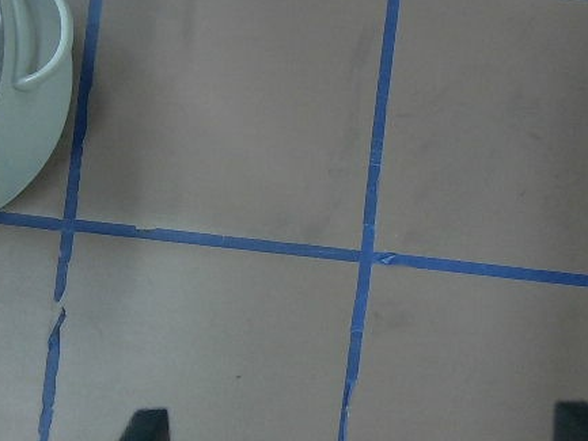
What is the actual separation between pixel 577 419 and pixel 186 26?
451 millimetres

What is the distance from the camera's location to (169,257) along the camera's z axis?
51.8 centimetres

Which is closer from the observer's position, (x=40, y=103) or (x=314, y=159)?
(x=40, y=103)

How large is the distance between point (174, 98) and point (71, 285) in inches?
6.84

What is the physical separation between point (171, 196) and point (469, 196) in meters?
0.243

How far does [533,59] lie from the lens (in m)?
0.510

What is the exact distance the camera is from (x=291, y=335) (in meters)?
0.520

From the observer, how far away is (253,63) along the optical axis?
0.511m

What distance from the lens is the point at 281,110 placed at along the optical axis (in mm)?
512

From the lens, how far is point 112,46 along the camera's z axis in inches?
20.09

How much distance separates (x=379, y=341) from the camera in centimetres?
52.0

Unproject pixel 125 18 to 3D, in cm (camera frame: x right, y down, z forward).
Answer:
(-13.7, -16.5, 50.9)

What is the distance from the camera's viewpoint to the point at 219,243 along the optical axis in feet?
1.697

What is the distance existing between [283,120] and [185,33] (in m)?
0.106

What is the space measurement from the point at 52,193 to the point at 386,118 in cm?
27.8

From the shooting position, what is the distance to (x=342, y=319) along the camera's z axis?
51.9 cm

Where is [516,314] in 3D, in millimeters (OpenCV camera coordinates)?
(183, 77, 518)

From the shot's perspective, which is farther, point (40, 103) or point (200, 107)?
point (200, 107)

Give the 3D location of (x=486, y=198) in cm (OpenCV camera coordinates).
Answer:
(15.9, -1.8, 51.5)

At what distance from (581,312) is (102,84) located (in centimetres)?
43.5
